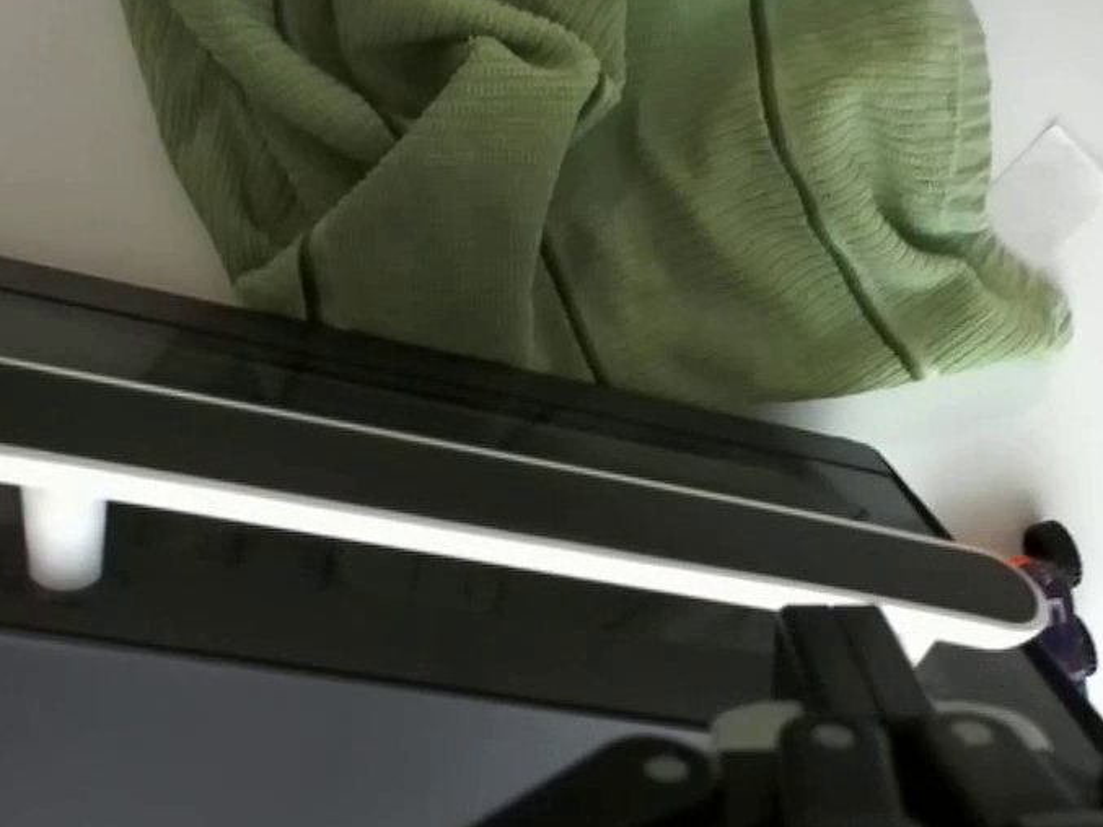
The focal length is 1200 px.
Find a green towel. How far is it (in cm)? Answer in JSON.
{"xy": [608, 170], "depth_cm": 37.2}
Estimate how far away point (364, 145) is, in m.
0.335
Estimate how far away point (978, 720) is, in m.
0.130
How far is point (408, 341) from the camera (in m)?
0.375
